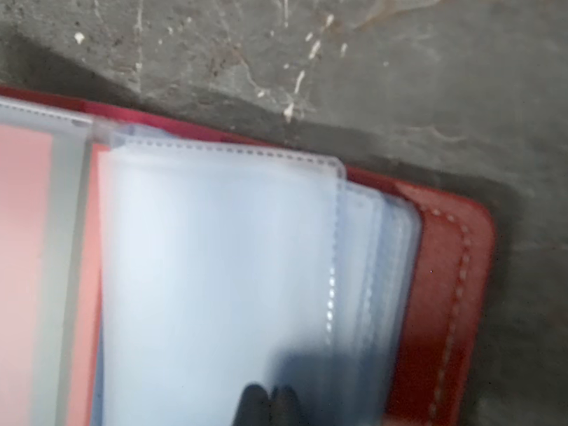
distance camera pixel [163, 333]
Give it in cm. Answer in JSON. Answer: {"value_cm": 10.8}
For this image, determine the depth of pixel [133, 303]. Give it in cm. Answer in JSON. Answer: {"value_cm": 11.0}
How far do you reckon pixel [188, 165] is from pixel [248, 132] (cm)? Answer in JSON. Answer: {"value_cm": 1.6}
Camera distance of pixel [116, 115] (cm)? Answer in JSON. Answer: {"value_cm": 11.9}
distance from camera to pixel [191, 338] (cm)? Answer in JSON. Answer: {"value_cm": 10.5}
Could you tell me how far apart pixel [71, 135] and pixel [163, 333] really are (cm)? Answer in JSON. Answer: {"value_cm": 4.9}
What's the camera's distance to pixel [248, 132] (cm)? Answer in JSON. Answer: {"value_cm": 10.5}
